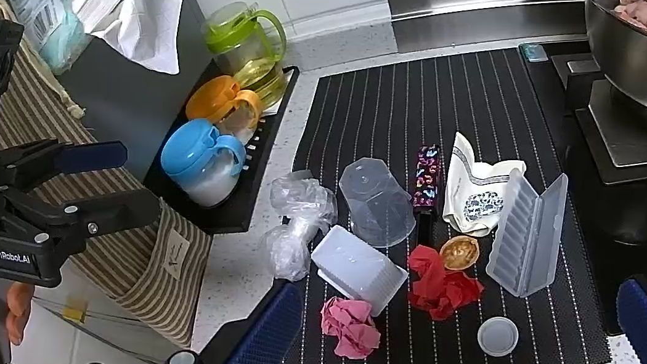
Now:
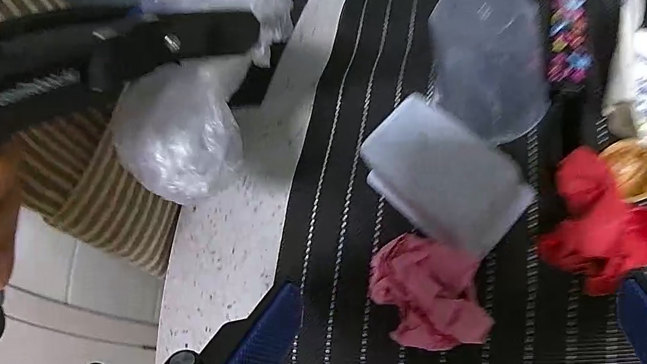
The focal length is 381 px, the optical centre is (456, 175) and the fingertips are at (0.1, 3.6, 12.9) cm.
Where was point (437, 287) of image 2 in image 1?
[352, 318]
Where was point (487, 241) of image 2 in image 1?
[384, 300]
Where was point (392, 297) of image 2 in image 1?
[333, 330]
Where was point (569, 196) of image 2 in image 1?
[414, 269]
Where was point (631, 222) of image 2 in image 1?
[450, 279]
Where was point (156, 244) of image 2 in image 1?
[184, 322]
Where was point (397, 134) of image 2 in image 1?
[329, 248]
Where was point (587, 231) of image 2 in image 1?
[423, 285]
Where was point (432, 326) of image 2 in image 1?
[353, 342]
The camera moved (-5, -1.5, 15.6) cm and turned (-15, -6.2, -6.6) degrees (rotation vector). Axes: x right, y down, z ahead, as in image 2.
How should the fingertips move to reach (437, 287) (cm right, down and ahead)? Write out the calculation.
In image 1: (352, 318)
Lens distortion: too large to triangulate
Depth by eye ≈ 14.4 cm
Right of the camera ≈ -0.7 cm
Down from the camera ≈ 4.4 cm
From the fingertips = (right, down, depth) - fingertips = (-0.7, 4.4, 14.4) - (0.1, 3.6, 12.9) = (-0.8, 0.8, 1.5) cm
Between the fingers? maybe
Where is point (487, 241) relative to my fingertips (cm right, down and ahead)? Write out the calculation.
In image 1: (384, 300)
Lens distortion: too large to triangulate
Depth by eye ≈ 17.5 cm
Right of the camera = (x - centre x) * depth / focal length = (487 - 456) * 17.5 / 381 = 1.4 cm
Down from the camera = (y - centre y) * depth / focal length = (241 - 175) * 17.5 / 381 = 3.0 cm
From the fingertips = (right, down, depth) - fingertips = (1.4, 3.0, 17.5) - (0.1, 3.6, 12.9) = (1.3, -0.6, 4.6) cm
Between the fingers? no
